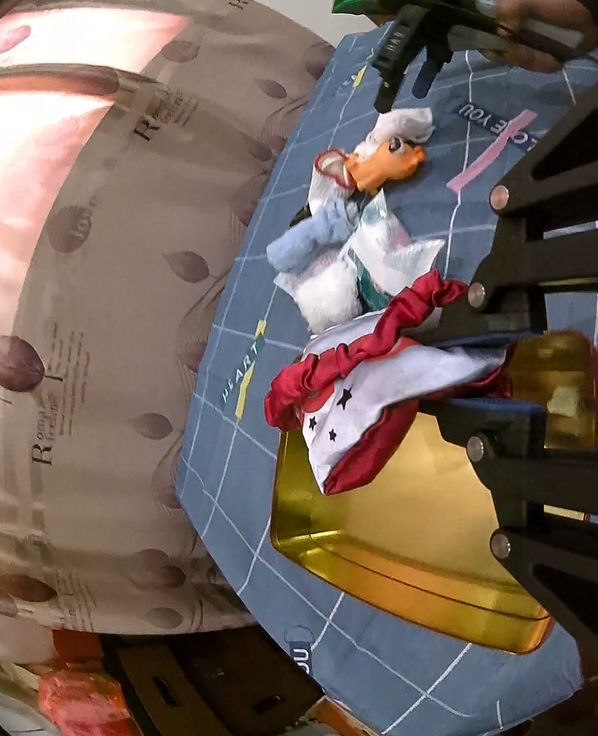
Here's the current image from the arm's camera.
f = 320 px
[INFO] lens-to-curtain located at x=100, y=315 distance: 42.5cm
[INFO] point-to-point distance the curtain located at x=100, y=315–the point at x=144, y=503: 35.3cm
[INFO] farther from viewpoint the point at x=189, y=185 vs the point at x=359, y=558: The point at x=189, y=185
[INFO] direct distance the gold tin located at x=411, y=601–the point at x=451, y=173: 36.1cm
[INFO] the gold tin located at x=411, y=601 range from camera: 16.2cm
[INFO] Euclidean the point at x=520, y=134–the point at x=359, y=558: 40.8cm
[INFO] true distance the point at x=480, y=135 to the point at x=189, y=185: 45.6cm
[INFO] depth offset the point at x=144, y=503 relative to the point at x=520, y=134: 34.4cm
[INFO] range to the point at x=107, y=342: 44.0cm
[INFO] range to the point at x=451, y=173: 23.9cm
